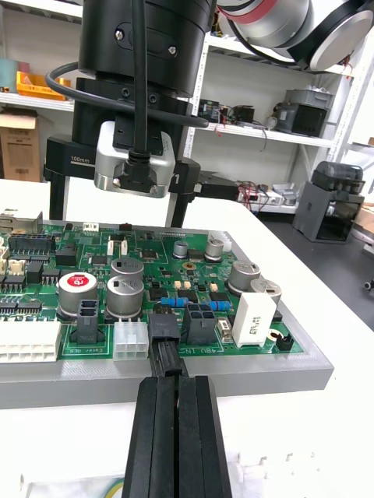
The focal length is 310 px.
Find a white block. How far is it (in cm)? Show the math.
Position in the image: (253, 319)
Endpoints: (247, 345), (260, 294)
Apparent size = √((260 - 247)² + (345 - 294)²) = 53 px
True size ≈ 2.6 cm
Depth = focal length × true size / apparent size = 310 × 2.6 / 53 = 15.2 cm
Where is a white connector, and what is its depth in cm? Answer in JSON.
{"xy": [15, 341], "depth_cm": 11.8}
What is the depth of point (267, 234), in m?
0.726
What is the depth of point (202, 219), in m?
0.747
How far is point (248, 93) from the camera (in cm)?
273.3
